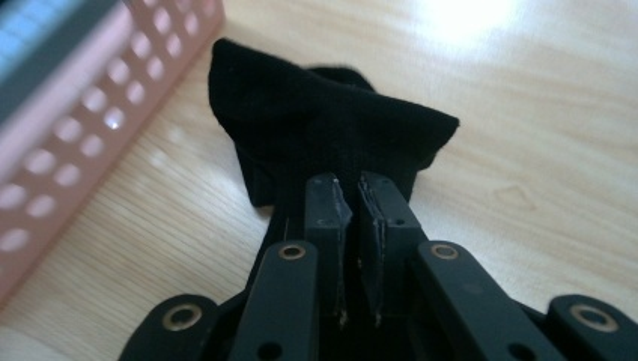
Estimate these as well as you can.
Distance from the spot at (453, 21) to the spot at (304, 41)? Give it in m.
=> 0.093
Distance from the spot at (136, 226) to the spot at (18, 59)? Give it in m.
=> 0.086
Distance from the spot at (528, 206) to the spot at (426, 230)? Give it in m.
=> 0.056
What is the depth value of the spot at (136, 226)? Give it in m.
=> 0.151
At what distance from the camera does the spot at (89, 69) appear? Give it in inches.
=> 4.6
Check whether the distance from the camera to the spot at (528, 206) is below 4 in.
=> nope
